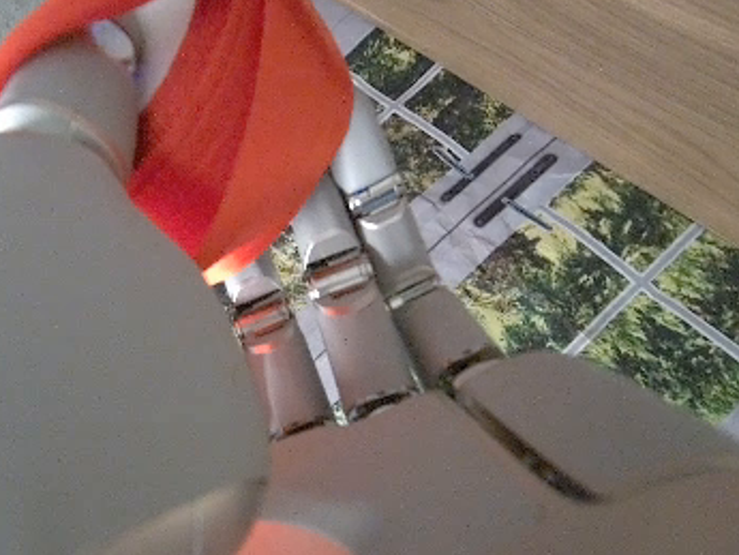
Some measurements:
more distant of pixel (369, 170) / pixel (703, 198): pixel (703, 198)
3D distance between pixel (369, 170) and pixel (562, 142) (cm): 56.1
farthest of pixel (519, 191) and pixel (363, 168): pixel (519, 191)
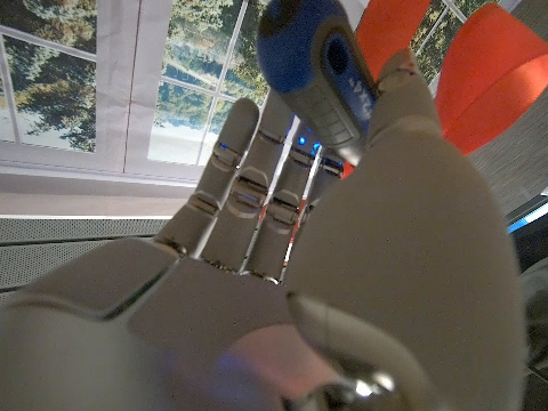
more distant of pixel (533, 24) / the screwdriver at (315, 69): pixel (533, 24)
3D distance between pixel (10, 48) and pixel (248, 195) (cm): 55.6
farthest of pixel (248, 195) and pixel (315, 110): pixel (248, 195)
